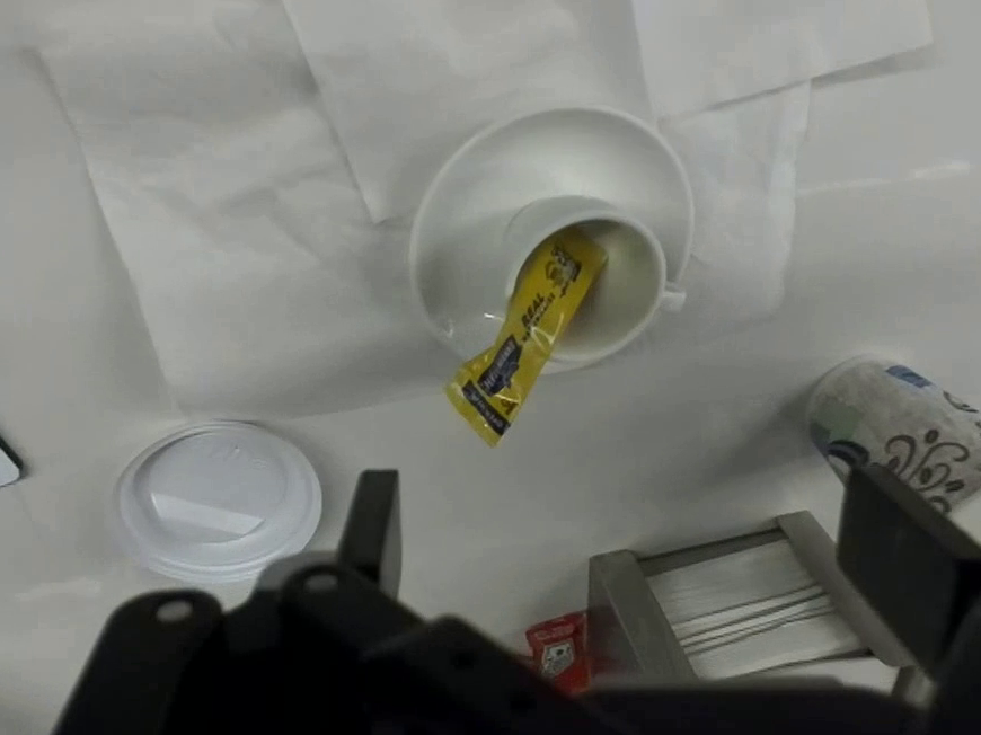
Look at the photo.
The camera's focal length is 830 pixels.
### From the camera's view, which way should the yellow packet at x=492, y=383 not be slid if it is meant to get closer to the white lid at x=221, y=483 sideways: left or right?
right

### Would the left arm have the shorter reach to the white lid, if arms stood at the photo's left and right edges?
yes

